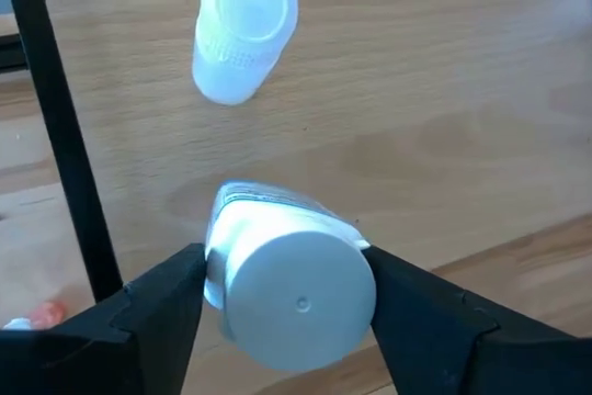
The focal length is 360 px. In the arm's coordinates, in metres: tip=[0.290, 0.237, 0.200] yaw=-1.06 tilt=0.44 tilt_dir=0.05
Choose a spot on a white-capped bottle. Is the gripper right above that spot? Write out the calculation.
White-capped bottle: at (287, 291)
Where the gripper would land: (289, 262)
Gap right in the image ≈ -0.008 m
Gap up in the image ≈ -0.002 m
Image right, in the arm's axes = (cos(yaw), sin(yaw)) = (cos(-1.06), sin(-1.06)) = (0.489, -0.872)
Image up, in the arm's axes = (-sin(yaw), cos(yaw)) = (0.872, 0.489)
Move = gap right · image right + gap up · image up = -0.008 · (0.489, -0.872) + (-0.002) · (0.872, 0.489) = (-0.006, 0.006) m
Target = tip + move = (0.290, 0.237) + (-0.006, 0.006) = (0.284, 0.243) m
Distance to move = √((-0.006)² + 0.006²) = 0.008 m
Lined up (within 0.02 m)? 0.008 < 0.02, so yes
